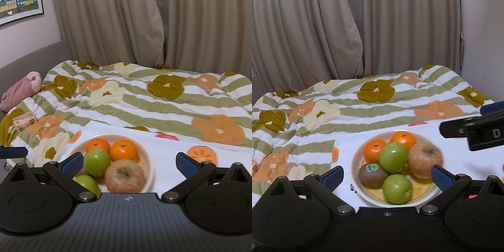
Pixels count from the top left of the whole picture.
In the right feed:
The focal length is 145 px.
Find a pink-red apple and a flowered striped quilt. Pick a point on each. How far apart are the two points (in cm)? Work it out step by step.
Pink-red apple: pixel (425, 159), depth ≈ 24.3 cm
Flowered striped quilt: pixel (370, 102), depth ≈ 89.6 cm
Difference across the image ≈ 29.9 cm
Depth difference = 89.6 − 24.3 = 65.3 cm
Straight-line distance = √(difference across the image² + depth difference²) = √(29.9² + 65.3²) = 71.8 cm
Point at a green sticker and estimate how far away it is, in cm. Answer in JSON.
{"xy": [372, 167], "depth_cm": 26.4}
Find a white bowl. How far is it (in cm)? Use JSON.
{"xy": [358, 153], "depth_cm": 31.6}
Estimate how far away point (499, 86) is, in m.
0.853
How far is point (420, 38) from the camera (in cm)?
111.9
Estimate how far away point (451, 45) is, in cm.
116.5
